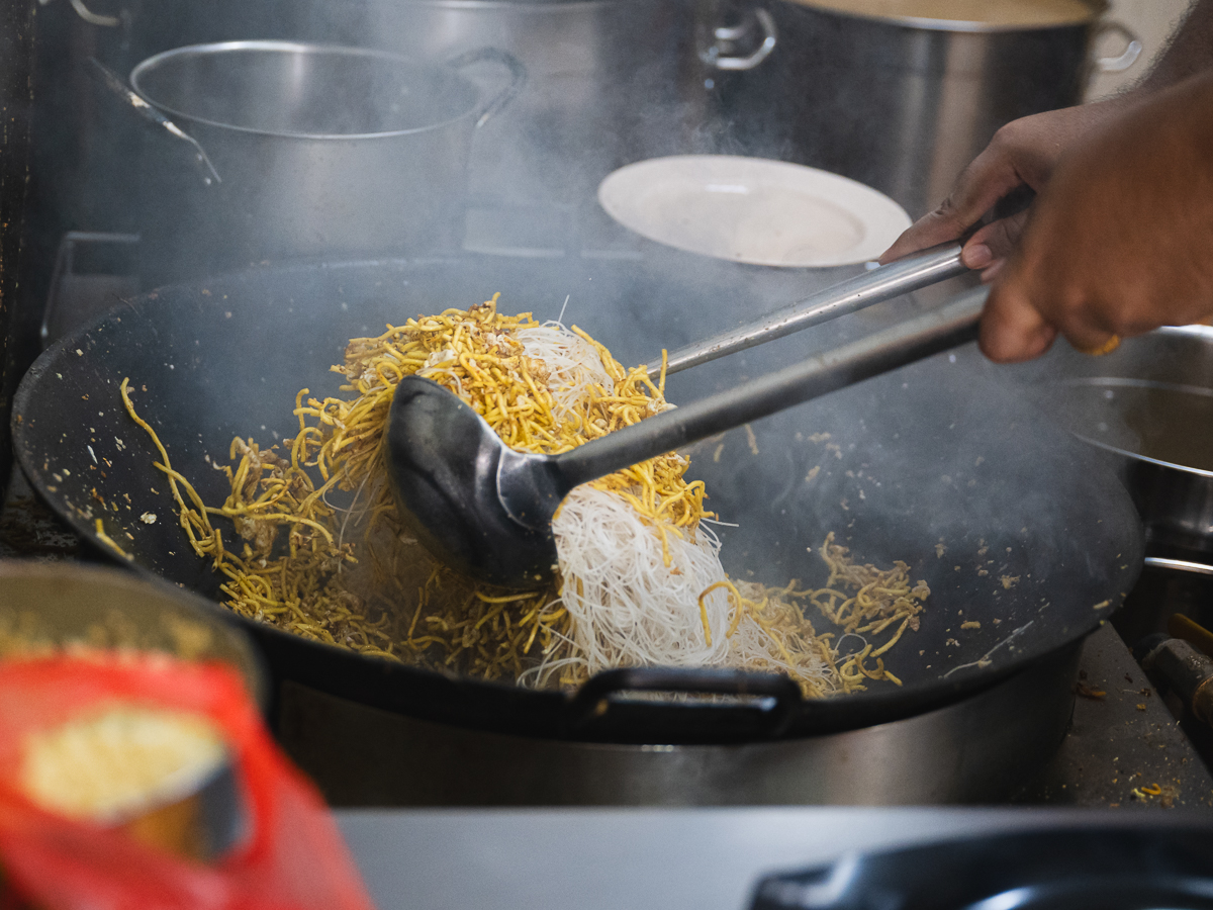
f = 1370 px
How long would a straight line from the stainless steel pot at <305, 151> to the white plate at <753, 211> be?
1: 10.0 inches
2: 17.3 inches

2: 17.3 inches

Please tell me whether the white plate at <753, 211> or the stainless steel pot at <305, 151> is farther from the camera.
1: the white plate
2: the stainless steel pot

1: the white plate

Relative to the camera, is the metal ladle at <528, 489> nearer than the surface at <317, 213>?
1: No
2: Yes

2: Yes

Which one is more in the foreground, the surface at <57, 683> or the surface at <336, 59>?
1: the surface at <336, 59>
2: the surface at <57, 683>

2: the surface at <57, 683>

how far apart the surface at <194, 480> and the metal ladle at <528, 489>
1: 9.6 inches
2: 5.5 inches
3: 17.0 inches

1: 9.6 inches

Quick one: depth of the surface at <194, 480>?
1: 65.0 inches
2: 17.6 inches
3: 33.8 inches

3: 33.8 inches

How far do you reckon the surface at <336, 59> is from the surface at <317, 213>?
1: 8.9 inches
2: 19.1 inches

1: 8.9 inches

